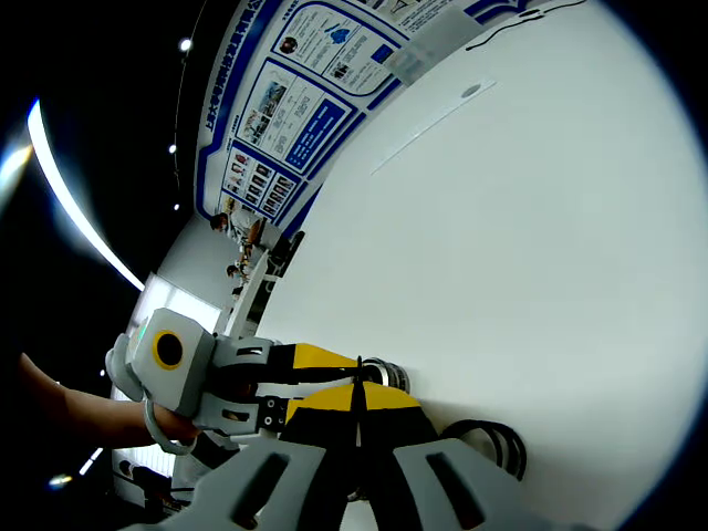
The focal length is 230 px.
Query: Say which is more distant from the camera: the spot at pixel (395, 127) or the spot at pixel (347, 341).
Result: the spot at pixel (395, 127)
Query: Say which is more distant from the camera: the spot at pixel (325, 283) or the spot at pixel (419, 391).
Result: the spot at pixel (325, 283)
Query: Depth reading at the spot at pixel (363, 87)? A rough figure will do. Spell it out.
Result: one hundred fifty-six centimetres
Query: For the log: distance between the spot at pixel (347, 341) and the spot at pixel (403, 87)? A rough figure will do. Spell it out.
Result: two hundred eleven centimetres
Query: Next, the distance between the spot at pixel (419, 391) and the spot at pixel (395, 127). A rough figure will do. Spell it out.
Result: fifty-five centimetres
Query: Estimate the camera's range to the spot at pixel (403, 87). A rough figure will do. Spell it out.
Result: one hundred fifty centimetres
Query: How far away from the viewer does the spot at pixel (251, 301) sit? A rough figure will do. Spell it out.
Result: one hundred ninety-two centimetres
